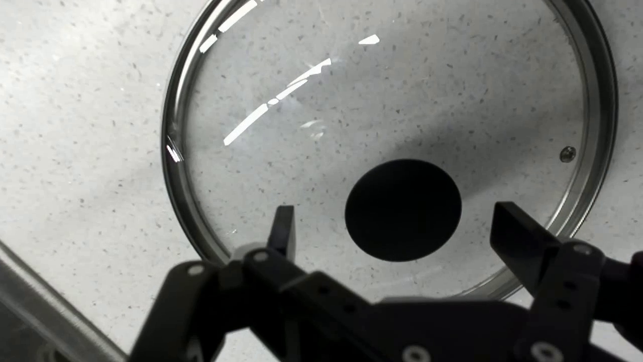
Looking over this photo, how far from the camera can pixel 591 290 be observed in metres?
0.088

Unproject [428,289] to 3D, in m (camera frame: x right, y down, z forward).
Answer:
(0.081, 0.088, 0.286)

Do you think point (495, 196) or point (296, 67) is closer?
point (296, 67)

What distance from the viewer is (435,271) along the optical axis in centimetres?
27.8

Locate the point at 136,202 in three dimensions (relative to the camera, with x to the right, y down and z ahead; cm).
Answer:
(-13.0, 1.8, 25.4)

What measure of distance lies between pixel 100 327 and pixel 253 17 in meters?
0.272

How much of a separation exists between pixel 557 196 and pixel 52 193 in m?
0.347

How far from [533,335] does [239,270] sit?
0.260 feet

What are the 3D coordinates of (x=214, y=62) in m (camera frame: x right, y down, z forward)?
(-0.065, -0.067, 0.216)

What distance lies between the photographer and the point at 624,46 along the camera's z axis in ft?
0.705

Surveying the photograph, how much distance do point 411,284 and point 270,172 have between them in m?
0.140

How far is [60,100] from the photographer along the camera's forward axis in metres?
0.225

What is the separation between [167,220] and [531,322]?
240 millimetres

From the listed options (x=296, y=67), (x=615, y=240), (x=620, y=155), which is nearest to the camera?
(x=296, y=67)

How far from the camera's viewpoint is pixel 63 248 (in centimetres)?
26.8

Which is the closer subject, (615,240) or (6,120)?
(6,120)

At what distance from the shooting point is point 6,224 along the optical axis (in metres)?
0.260

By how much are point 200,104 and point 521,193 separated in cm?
22.1

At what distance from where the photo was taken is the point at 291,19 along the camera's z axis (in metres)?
0.207

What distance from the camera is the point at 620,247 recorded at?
0.271 metres

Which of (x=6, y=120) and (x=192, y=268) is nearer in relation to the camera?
(x=192, y=268)

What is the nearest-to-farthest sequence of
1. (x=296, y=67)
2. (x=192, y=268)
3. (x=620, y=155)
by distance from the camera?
(x=192, y=268) < (x=296, y=67) < (x=620, y=155)

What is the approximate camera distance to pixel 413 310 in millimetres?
88
